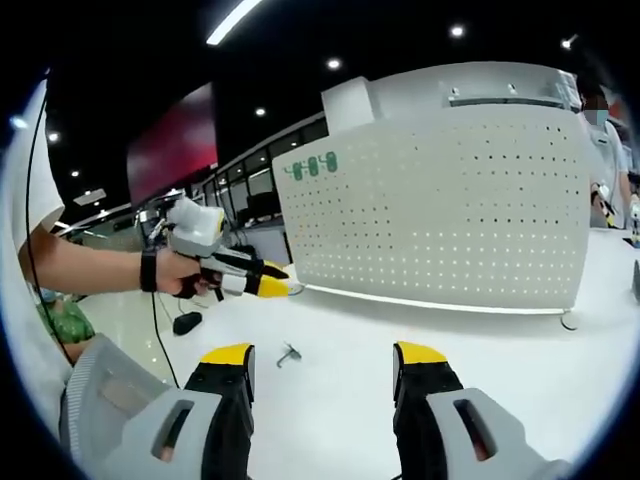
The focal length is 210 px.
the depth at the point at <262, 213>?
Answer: Around 120.4 inches.
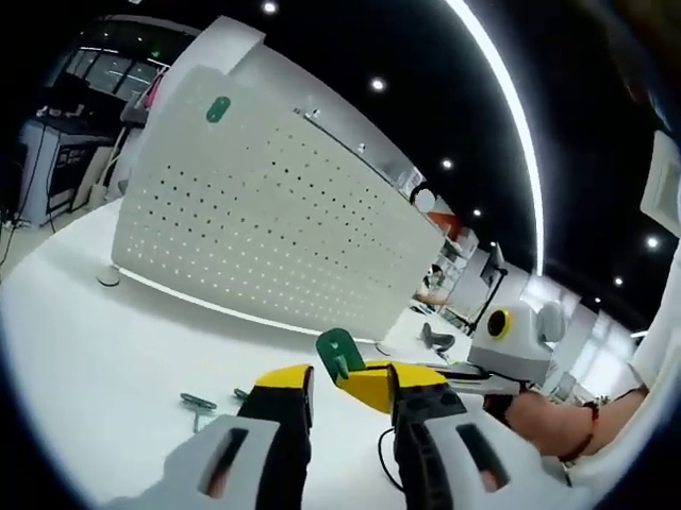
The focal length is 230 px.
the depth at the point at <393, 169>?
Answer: Around 127.6 inches.
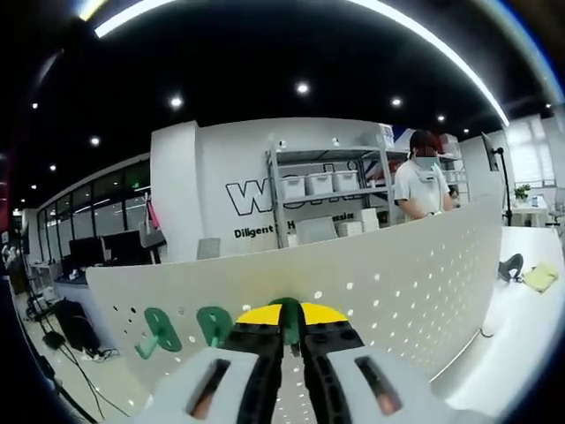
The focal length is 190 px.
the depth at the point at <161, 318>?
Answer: Around 4.1 inches.
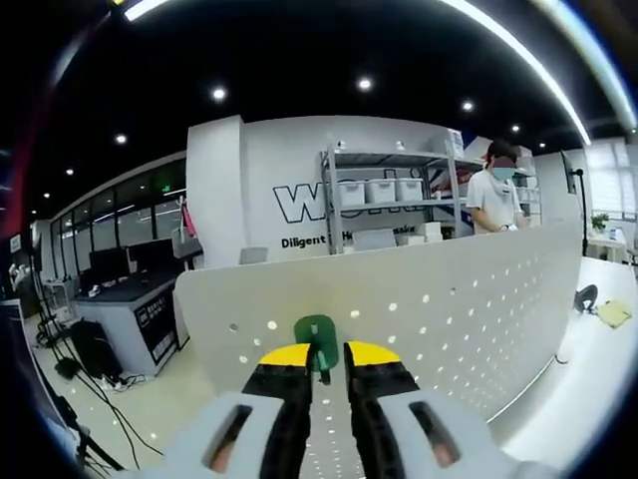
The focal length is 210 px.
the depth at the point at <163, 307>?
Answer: Around 61.7 inches.
